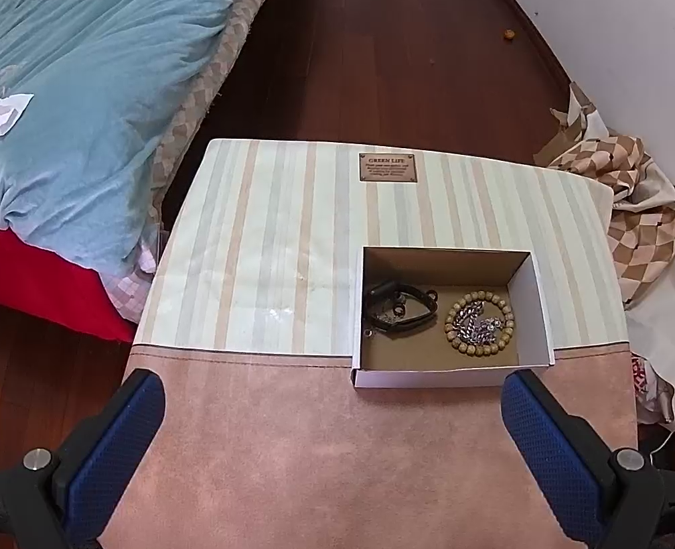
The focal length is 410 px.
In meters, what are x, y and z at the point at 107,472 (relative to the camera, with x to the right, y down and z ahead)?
(-0.051, 0.045, 0.073)

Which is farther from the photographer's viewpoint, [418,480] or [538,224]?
[538,224]

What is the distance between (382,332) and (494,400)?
13.7cm

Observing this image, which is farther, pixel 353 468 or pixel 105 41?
pixel 105 41

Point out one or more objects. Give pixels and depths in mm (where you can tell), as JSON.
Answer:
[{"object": "wooden bead bracelet", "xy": [482, 325]}, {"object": "blue duvet", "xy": [47, 66]}, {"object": "small brown label", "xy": [390, 167], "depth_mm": 526}, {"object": "table", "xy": [315, 501], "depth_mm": 340}, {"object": "small open white cardboard box", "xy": [425, 377], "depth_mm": 346}]

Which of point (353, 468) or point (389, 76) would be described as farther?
point (389, 76)

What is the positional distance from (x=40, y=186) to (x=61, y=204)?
0.04 metres

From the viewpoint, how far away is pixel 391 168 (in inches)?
20.72

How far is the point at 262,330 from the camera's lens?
423 mm

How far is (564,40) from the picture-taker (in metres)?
1.22

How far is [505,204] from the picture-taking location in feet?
1.63

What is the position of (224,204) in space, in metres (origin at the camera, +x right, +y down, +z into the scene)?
(-0.143, -0.087, 0.501)

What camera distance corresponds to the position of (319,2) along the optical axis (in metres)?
1.65

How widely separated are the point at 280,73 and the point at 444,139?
64.5cm

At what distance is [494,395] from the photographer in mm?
384

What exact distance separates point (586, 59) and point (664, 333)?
987 millimetres

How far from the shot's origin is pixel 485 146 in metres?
1.17

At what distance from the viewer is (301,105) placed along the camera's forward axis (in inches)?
49.53
